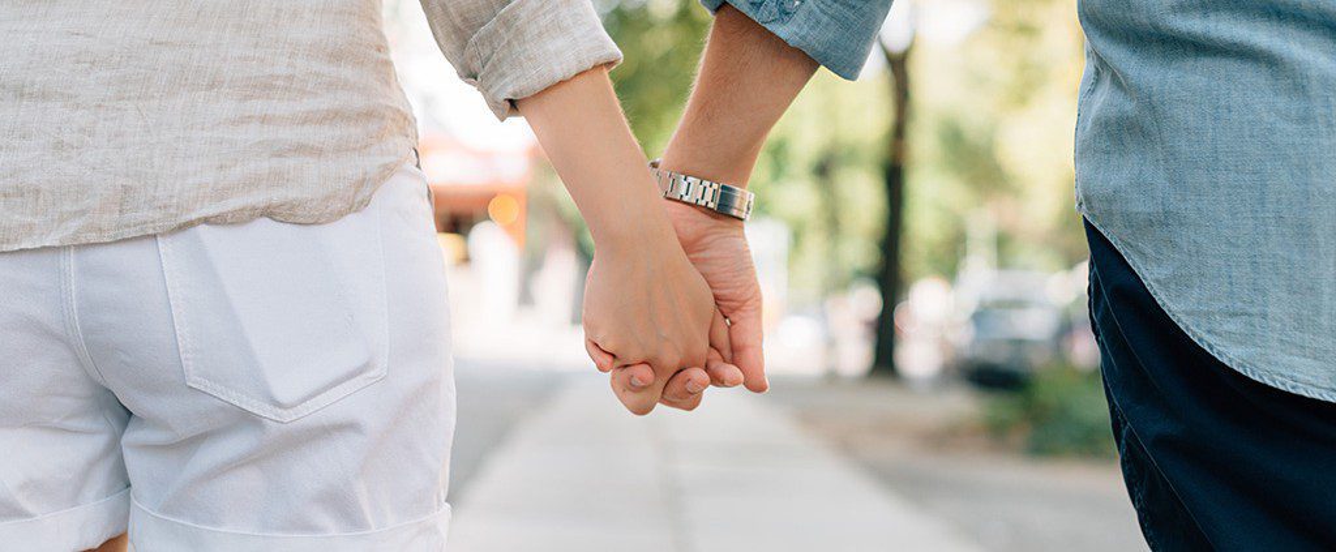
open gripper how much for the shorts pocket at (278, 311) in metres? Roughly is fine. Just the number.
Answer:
0.1
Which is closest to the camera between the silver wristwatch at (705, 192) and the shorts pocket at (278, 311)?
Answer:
shorts pocket
